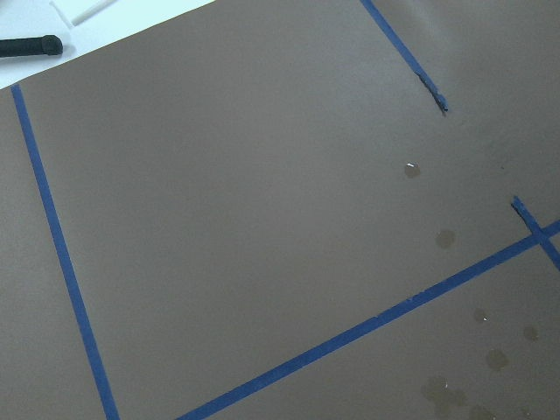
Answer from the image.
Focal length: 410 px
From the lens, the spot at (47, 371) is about 35.3 cm away.
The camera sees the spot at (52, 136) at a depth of 43.3 cm.
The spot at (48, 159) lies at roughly 42.4 cm from the camera.
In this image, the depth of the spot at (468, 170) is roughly 39.3 cm.
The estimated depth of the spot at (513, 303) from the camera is 35.0 cm.
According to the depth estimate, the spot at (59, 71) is 46.1 cm from the camera.
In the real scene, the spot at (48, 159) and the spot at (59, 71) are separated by 11.2 cm, point to point.
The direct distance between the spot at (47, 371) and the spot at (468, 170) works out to 42.6 cm.
